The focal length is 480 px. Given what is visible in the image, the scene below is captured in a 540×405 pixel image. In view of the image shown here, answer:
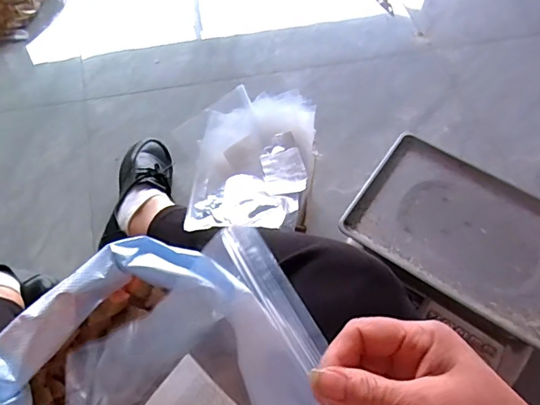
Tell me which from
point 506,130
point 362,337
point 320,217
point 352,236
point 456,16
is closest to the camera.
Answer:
point 362,337

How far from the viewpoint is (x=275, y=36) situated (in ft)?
3.796

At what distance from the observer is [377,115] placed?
3.448ft

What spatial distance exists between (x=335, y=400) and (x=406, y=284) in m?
0.499

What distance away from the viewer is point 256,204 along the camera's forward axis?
0.666 m

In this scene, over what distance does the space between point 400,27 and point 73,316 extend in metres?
1.091

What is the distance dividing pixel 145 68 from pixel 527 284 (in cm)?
86.1

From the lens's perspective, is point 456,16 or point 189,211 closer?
point 189,211

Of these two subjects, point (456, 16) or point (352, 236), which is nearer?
point (352, 236)

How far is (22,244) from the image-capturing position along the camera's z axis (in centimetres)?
81.2

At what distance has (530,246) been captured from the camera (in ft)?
2.508

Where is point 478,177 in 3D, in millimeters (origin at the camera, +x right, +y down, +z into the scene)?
(345, -41, 818)

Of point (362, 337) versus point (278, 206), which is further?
point (278, 206)

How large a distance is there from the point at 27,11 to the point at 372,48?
82.7 centimetres

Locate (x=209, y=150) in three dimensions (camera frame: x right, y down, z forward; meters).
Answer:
(-0.090, -0.078, 0.710)

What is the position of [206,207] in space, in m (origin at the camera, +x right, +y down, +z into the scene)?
(-0.090, 0.007, 0.666)

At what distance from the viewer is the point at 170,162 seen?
88.7 cm

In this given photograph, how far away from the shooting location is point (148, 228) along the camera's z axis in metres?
0.700

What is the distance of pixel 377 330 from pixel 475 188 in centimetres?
60.7

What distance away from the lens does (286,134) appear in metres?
0.756

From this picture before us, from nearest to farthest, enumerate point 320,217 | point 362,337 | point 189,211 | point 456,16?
point 362,337, point 189,211, point 320,217, point 456,16

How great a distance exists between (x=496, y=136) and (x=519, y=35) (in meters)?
0.326

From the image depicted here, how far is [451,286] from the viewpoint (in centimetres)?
71.6
